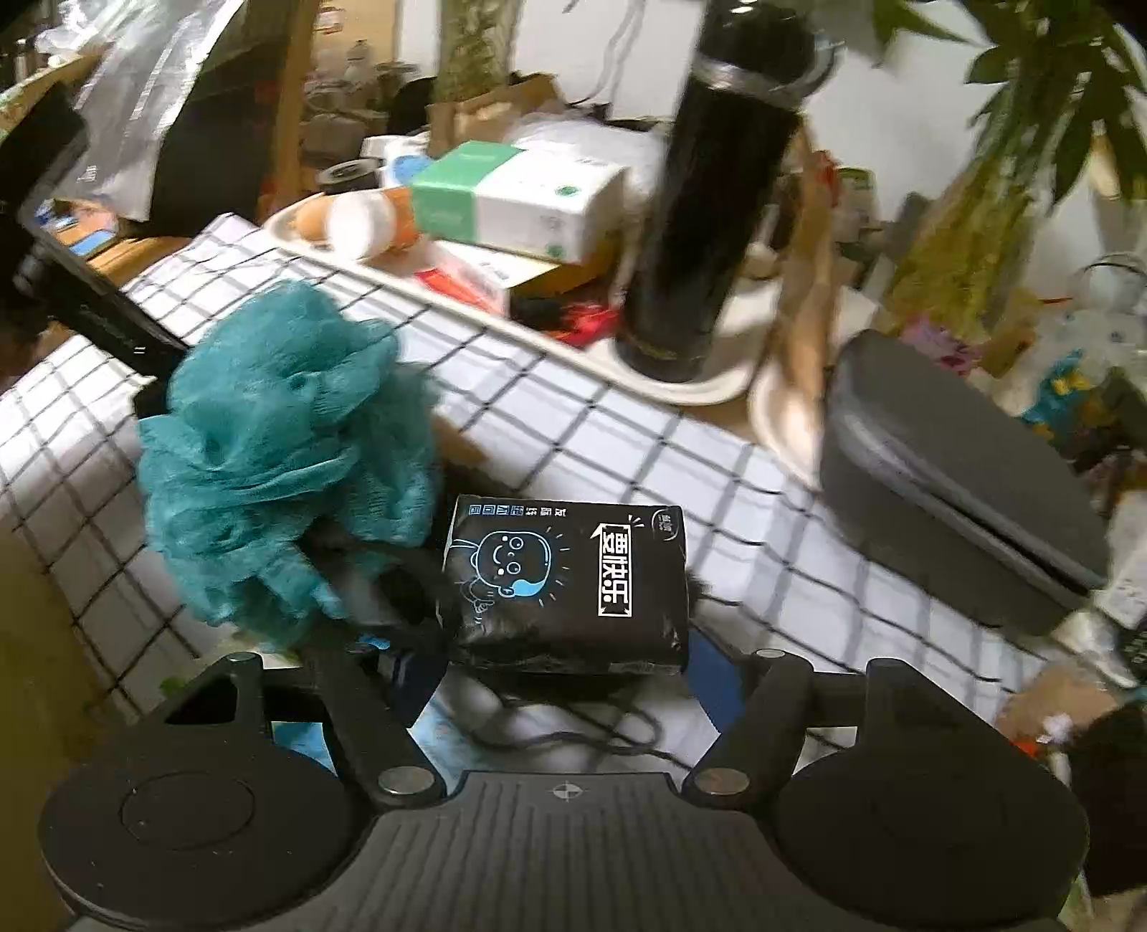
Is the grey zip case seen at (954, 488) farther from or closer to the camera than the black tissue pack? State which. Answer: farther
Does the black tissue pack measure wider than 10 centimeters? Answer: nope
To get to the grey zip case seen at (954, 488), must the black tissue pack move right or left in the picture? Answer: right
